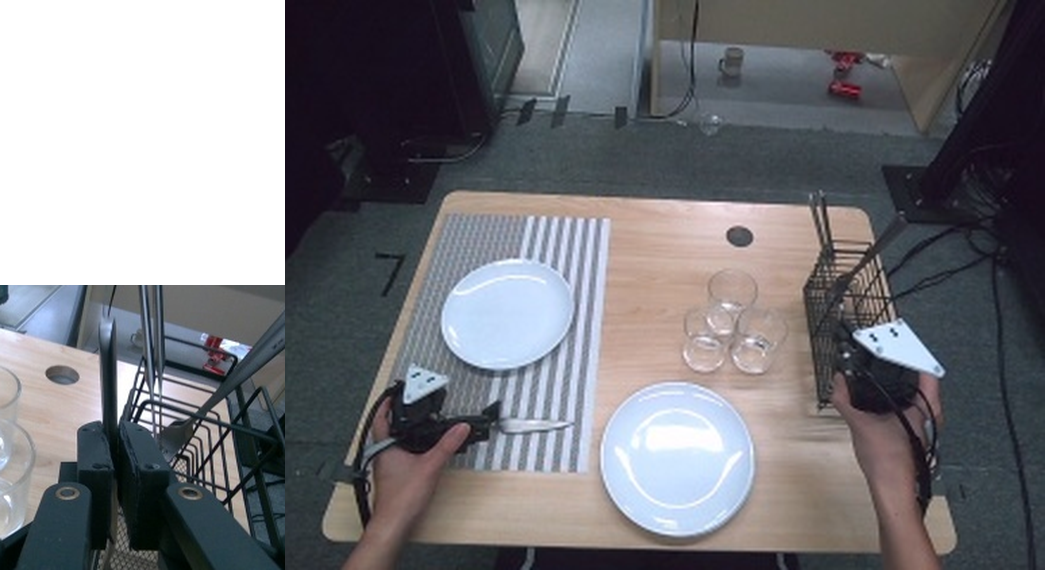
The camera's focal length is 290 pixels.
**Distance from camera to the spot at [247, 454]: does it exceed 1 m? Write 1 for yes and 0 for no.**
1

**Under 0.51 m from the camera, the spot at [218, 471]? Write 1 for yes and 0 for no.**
1

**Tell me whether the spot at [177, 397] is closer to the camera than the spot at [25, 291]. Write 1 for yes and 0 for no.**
1

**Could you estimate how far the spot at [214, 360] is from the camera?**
2.18 m

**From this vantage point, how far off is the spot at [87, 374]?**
0.43 m

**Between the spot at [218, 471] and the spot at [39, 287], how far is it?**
2.54 m

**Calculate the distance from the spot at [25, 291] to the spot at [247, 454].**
2.01 m

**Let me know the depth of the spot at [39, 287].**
2.37 m

